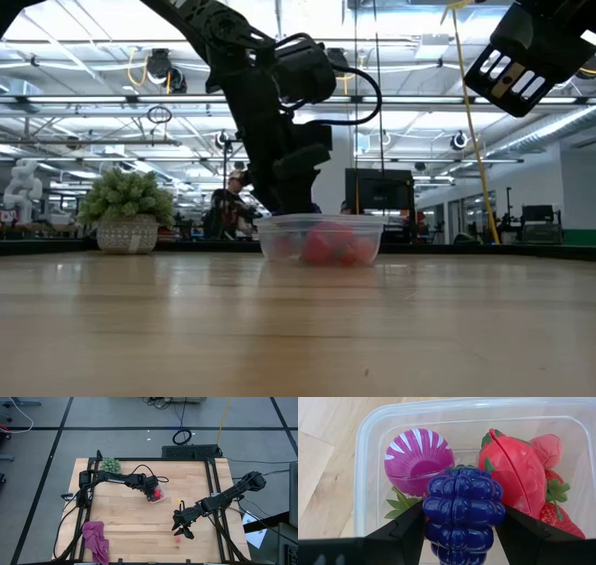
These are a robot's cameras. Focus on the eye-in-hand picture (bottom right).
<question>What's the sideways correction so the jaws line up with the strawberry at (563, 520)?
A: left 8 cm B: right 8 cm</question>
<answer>B</answer>
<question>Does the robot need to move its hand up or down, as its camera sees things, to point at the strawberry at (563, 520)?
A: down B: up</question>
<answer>A</answer>
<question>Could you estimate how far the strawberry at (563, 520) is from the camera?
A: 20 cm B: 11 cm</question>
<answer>B</answer>
